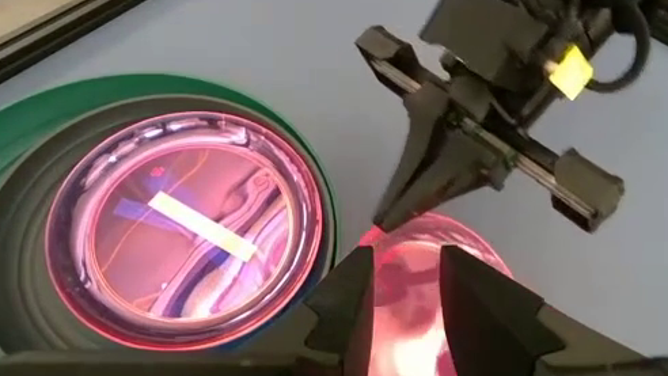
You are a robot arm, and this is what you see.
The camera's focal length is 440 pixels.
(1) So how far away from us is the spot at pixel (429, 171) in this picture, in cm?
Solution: 24.9 cm from the camera.
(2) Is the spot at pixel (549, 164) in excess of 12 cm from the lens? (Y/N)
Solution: Y.
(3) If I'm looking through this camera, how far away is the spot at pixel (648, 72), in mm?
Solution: Roughly 470 mm from the viewpoint.
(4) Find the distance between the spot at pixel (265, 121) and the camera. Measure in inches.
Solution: 12.2 in.
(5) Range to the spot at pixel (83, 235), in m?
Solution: That's 0.255 m.
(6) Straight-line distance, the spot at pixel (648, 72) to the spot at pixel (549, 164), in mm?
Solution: Around 366 mm, point to point.
